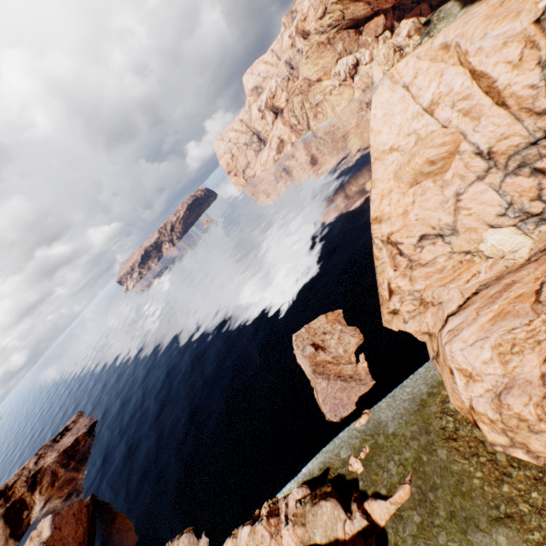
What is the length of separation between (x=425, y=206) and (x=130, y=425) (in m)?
67.9

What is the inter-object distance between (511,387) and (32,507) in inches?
3688

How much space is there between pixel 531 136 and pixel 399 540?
1066 inches

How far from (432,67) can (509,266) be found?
54.9 ft

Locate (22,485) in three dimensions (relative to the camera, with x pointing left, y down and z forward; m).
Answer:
(57.09, 48.34, 62.25)

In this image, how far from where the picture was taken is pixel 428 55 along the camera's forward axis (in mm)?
21781

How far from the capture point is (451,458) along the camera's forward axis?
18078 millimetres

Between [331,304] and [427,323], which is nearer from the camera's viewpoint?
[427,323]

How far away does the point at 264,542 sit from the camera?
2067 cm

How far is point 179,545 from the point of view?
29312 mm

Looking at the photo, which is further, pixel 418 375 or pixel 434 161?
pixel 418 375

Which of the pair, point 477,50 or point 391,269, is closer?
point 477,50

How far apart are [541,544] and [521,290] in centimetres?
1314

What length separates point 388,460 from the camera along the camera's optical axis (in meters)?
21.1

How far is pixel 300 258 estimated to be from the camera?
2183 inches

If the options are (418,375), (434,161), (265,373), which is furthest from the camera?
(265,373)

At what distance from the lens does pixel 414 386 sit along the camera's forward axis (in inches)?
965

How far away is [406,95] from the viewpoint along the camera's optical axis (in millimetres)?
24234

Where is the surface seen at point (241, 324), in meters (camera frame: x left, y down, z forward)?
(6.37, 10.27, 54.34)

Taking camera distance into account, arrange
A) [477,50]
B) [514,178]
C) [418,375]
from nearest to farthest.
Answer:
[477,50], [514,178], [418,375]

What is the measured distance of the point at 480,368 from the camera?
678 inches

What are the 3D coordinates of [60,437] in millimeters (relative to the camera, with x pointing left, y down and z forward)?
(58379, 45042, 74875)

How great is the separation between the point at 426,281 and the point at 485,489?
17138 mm
